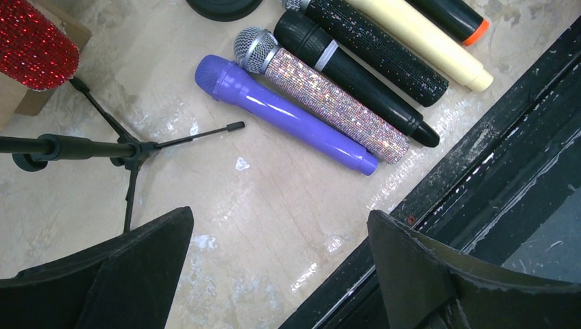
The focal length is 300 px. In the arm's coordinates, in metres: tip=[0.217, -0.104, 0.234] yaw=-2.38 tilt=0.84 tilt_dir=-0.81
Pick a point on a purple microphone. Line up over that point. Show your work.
Purple microphone: pixel (223, 79)
Where the gripper would land: (287, 185)
Offset right in the picture ≈ -0.070 m
Offset up in the picture ≈ 0.119 m
Picture right, in the arm's axes = (cos(yaw), sin(yaw)) = (cos(-2.38), sin(-2.38)) = (-0.724, -0.690)
Picture up, in the arm's axes = (-sin(yaw), cos(yaw)) = (0.690, -0.724)
Move = offset right * picture right + offset up * picture up = -0.070 * (-0.724, -0.690) + 0.119 * (0.690, -0.724) = (0.133, -0.038) m
New position = tip + move = (0.217, -0.104) + (0.133, -0.038) = (0.350, -0.142) m
Length of the move = sqrt(0.133^2 + (-0.038)^2) = 0.138 m
Lined up to begin with (within 0.02 m)? 0.138 >= 0.02, so no
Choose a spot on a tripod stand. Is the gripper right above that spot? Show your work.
Tripod stand: pixel (53, 147)
Where the gripper would land: (287, 185)
Offset right in the picture ≈ -0.167 m
Offset up in the picture ≈ 0.038 m
Picture right, in the arm's axes = (cos(yaw), sin(yaw)) = (cos(-2.38), sin(-2.38)) = (-0.724, -0.690)
Picture up, in the arm's axes = (-sin(yaw), cos(yaw)) = (0.690, -0.724)
Move = offset right * picture right + offset up * picture up = -0.167 * (-0.724, -0.690) + 0.038 * (0.690, -0.724) = (0.147, 0.088) m
New position = tip + move = (0.217, -0.104) + (0.147, 0.088) = (0.364, -0.016) m
Length of the move = sqrt(0.147^2 + 0.088^2) = 0.171 m
Lined up (within 0.02 m)? 0.171 >= 0.02, so no
